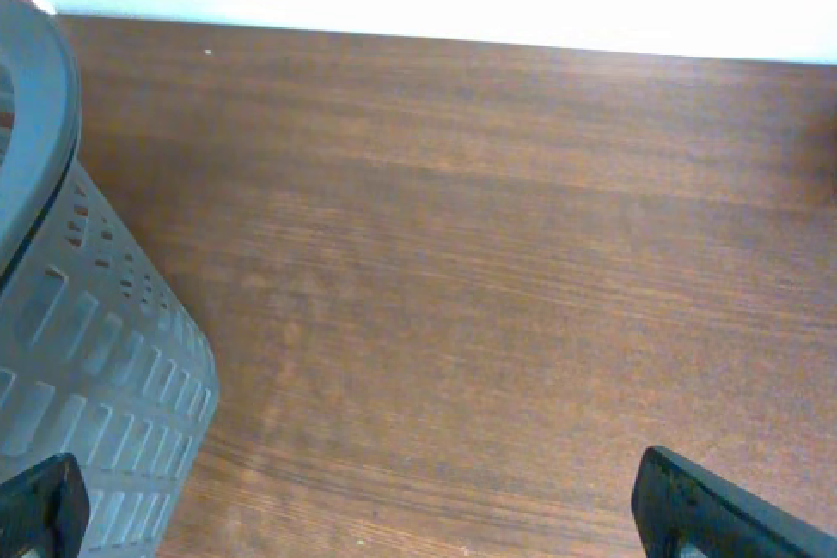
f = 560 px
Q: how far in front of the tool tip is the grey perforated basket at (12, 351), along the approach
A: The grey perforated basket at (12, 351) lies ahead of the gripper tips, along the gripper axis, by 0.078 meters.
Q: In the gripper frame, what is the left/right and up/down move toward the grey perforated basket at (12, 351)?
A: The alignment correction needed for the grey perforated basket at (12, 351) in the end effector's frame is 0.111 meters left and 0.024 meters down.
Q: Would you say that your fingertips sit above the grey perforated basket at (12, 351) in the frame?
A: No.
